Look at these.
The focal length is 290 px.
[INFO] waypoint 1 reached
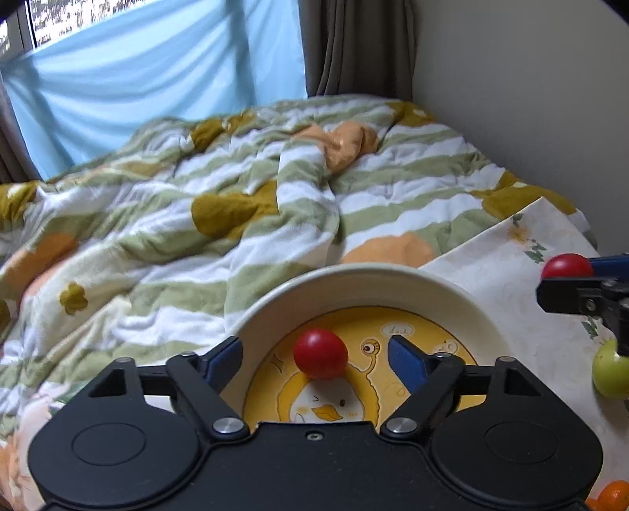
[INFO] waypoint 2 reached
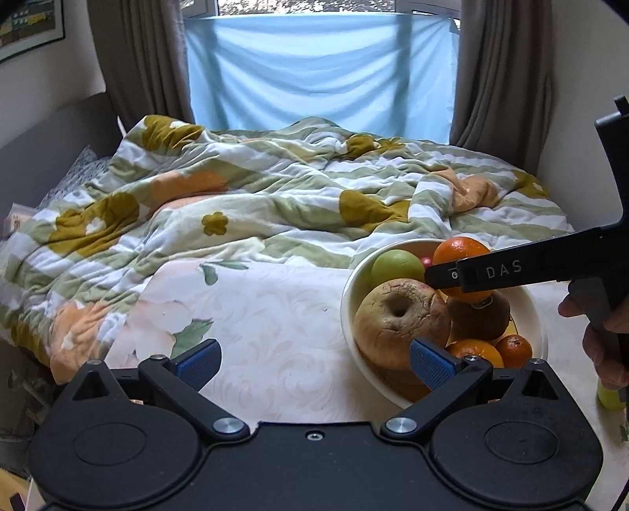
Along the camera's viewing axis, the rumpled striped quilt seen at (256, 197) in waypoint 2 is 67.9 centimetres out.
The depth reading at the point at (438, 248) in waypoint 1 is 42.3 centimetres.
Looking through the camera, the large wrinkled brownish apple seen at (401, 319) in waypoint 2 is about 19.1 centimetres away.
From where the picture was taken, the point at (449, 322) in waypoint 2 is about 19.1 centimetres away.
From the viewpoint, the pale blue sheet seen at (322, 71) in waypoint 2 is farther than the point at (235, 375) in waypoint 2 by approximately 89.3 centimetres.
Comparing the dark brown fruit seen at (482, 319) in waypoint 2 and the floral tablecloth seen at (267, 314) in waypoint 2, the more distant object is the floral tablecloth.
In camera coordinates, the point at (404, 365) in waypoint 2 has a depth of 18.8 centimetres.
